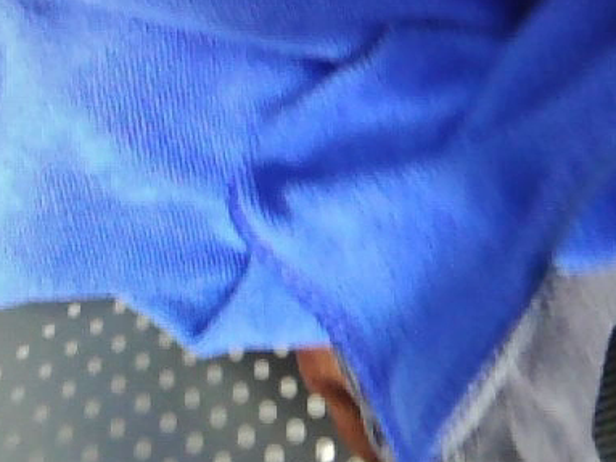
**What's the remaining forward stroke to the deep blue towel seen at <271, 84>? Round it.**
Something like 3 inches.

